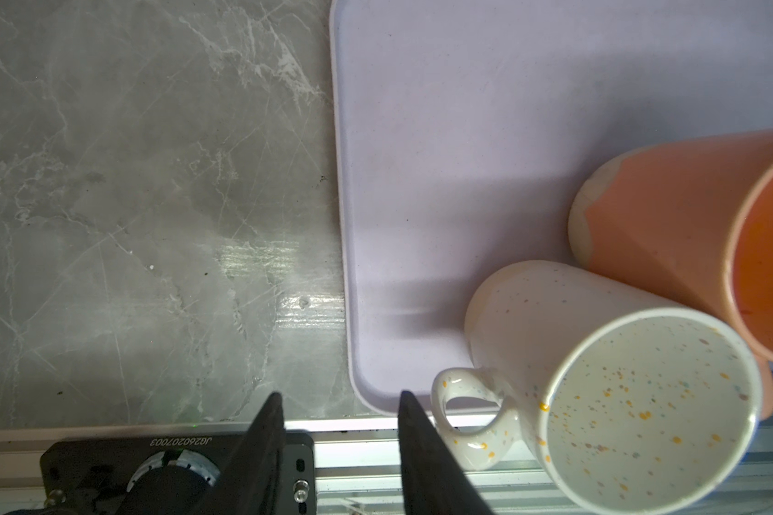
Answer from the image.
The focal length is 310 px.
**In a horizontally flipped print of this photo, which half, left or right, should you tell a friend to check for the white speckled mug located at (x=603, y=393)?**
left

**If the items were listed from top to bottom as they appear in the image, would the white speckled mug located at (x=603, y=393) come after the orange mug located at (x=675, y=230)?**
yes

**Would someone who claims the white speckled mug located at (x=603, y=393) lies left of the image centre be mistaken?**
yes

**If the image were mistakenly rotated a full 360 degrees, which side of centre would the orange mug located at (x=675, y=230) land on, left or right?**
right

